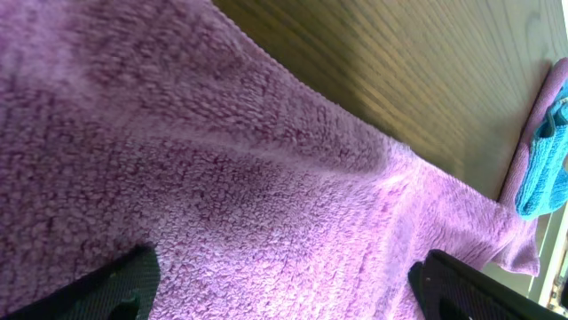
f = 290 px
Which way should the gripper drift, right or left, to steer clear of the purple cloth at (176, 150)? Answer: right
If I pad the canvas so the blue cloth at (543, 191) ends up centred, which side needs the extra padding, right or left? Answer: right
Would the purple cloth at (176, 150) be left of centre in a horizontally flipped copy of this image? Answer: no
